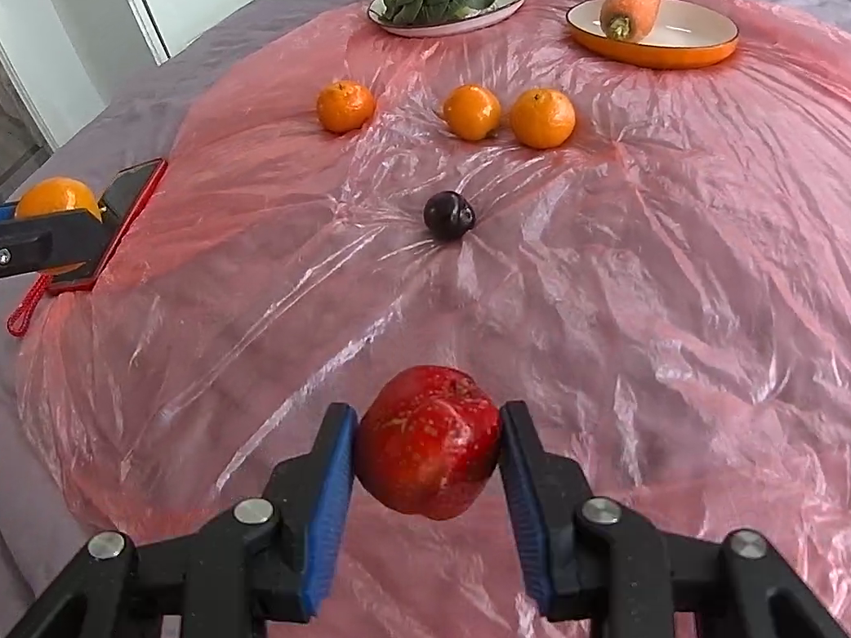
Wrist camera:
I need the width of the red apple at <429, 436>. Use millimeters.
31 mm
